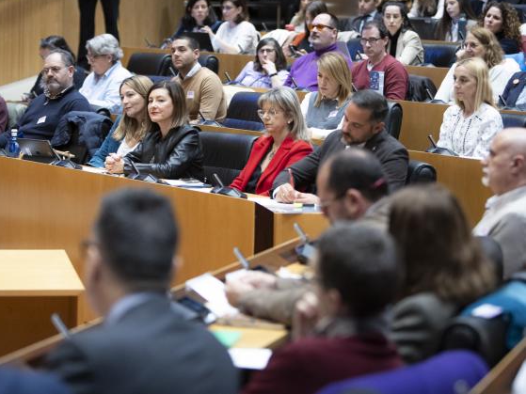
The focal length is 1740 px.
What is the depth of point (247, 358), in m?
4.129
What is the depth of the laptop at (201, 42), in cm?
1674.7
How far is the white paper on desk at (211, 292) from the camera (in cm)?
484.9
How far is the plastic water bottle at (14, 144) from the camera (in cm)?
1075.0
